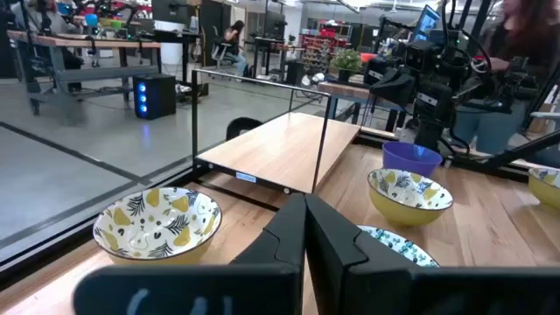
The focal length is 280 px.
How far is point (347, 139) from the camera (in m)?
0.631
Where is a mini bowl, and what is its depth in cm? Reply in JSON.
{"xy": [543, 176], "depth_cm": 56.3}
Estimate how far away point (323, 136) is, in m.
0.351
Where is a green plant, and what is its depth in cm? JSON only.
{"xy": [346, 61], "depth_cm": 189.6}
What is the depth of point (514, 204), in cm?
53.1
